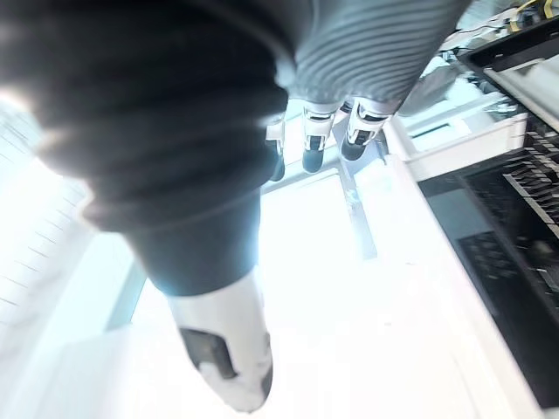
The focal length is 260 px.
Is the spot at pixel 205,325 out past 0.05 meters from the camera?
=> yep
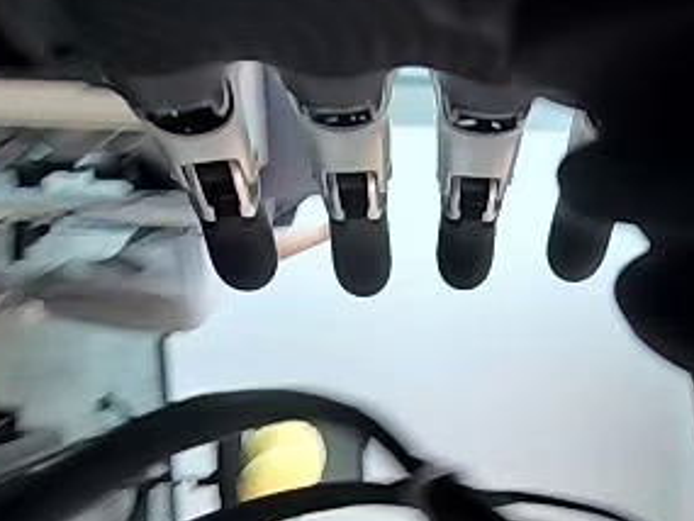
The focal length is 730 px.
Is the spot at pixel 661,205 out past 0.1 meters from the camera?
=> nope
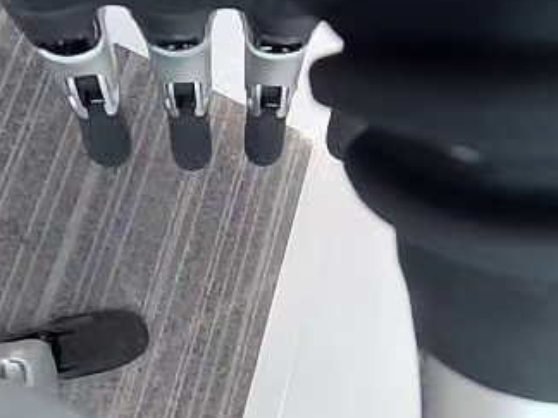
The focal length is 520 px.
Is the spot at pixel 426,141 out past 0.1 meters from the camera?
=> nope
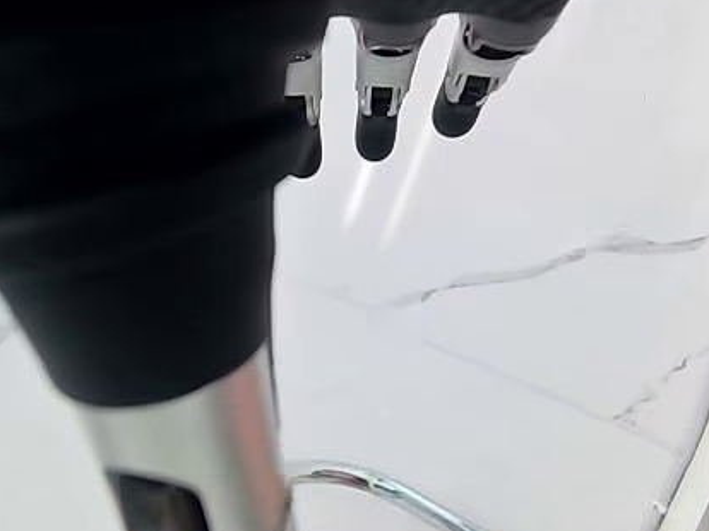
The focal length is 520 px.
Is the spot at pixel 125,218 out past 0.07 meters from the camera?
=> nope
